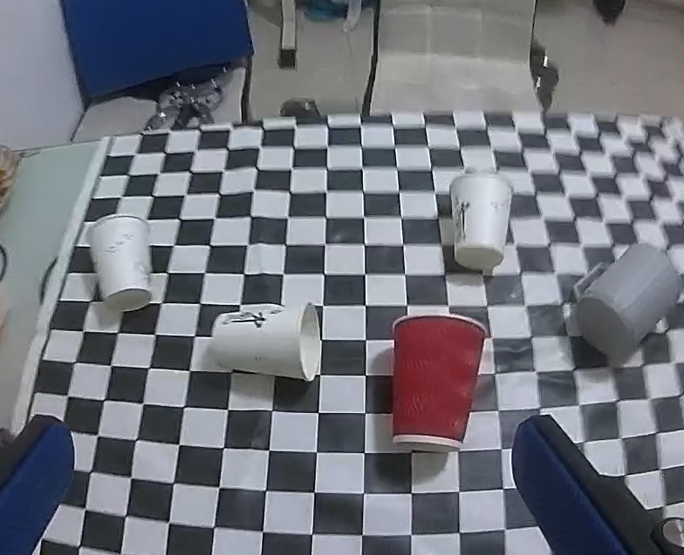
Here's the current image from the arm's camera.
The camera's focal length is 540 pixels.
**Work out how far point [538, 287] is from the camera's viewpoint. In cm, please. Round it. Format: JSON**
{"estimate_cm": 60}

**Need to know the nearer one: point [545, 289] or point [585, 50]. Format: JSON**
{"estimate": "point [545, 289]"}

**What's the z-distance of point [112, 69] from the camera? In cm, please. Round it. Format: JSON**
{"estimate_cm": 121}

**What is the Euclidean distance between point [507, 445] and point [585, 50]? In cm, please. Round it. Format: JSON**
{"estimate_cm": 214}

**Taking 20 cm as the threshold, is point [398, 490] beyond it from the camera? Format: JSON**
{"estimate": true}

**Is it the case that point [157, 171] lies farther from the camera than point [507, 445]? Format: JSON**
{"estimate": true}

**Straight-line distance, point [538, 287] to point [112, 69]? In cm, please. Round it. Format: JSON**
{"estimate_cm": 116}

